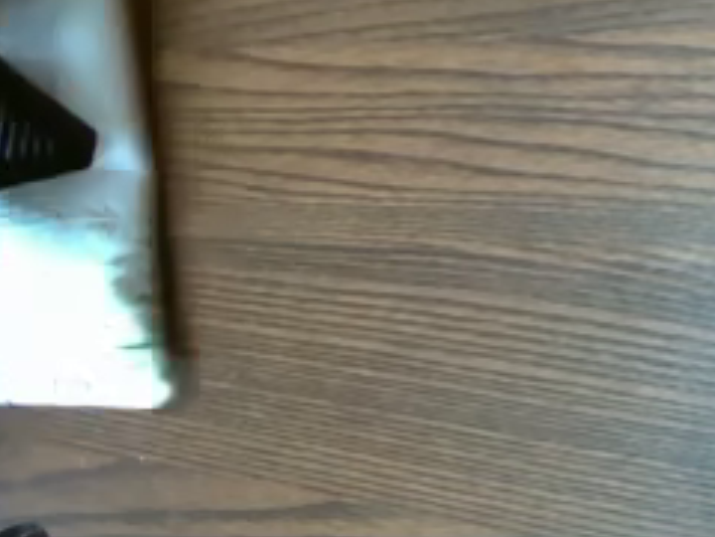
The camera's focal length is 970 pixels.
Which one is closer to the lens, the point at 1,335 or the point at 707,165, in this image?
The point at 707,165
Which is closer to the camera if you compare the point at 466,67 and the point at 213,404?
The point at 466,67
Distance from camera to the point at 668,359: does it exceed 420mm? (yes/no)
No
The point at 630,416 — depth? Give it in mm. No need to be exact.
295mm
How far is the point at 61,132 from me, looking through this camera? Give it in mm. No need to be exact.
354mm
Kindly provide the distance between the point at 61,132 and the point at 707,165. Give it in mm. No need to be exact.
220mm
